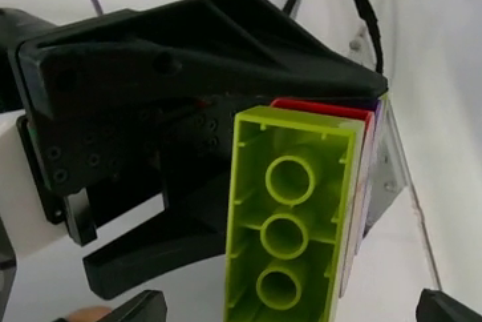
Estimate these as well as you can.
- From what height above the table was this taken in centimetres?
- 23.5 cm.
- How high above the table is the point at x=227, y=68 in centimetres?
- 20.6 cm.
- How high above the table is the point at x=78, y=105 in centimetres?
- 25.5 cm.
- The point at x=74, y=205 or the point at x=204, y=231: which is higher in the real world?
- The point at x=74, y=205.
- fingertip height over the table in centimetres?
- 19.4 cm.
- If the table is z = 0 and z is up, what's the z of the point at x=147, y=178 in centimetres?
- 23.2 cm.
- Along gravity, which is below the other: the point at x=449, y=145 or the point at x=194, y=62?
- The point at x=449, y=145.
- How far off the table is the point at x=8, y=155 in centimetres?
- 28.2 cm.
